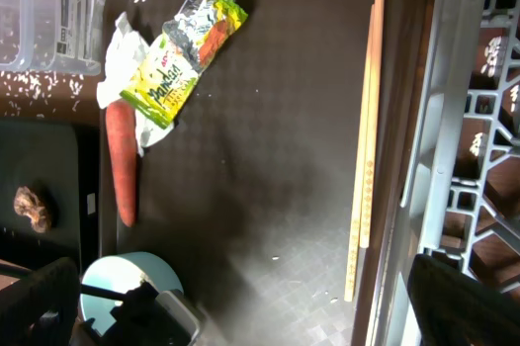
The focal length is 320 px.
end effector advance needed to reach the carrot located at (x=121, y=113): 9.6 inches
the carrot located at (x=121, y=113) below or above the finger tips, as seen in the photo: above
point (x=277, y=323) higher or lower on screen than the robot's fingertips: lower
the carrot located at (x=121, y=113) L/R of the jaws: left
